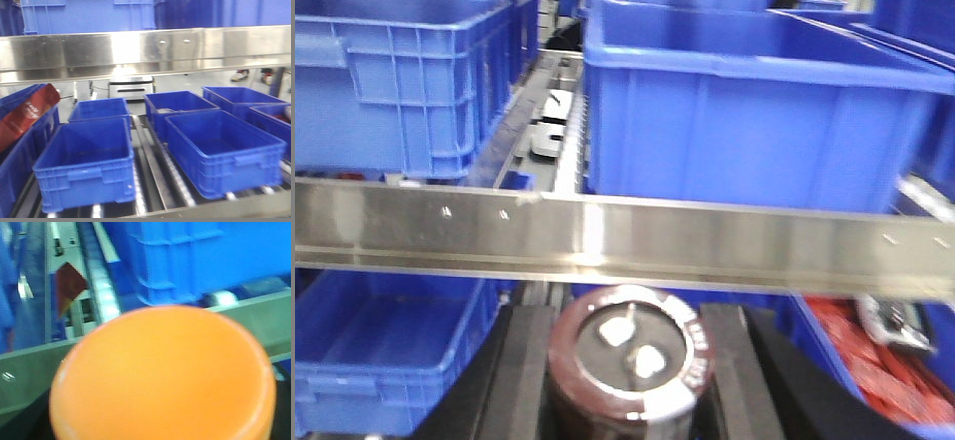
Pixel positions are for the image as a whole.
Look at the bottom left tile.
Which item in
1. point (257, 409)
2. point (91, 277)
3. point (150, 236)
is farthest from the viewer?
point (91, 277)

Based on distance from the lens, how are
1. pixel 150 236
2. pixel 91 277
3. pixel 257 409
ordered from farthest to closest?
pixel 91 277 > pixel 150 236 > pixel 257 409

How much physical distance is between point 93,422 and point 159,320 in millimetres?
30

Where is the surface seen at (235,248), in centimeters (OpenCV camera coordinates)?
(10.9, -10.0, 44.3)

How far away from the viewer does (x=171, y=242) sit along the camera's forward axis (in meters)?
0.412

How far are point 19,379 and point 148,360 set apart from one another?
0.352 metres

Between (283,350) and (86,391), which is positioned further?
(283,350)

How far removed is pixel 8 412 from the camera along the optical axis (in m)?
0.419

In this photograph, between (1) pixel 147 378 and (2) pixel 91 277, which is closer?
(1) pixel 147 378

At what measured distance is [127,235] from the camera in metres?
0.447

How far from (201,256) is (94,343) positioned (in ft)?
1.198

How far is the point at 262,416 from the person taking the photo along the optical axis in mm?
72

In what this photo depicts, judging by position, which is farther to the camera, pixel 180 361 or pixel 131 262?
pixel 131 262

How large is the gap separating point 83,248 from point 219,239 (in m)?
0.276

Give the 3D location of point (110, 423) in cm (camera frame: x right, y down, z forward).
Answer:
(-0.7, 1.8, 7.6)

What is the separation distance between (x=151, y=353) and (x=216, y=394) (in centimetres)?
1.8

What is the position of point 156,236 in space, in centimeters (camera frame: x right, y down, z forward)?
(1.2, -10.4, 40.9)

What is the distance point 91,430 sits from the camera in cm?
7.6

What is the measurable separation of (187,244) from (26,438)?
36.5cm

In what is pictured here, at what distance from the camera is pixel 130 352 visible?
0.087 m

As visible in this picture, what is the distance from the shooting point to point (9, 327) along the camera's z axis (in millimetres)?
412

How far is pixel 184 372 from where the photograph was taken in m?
0.082

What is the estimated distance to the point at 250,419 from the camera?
71 millimetres
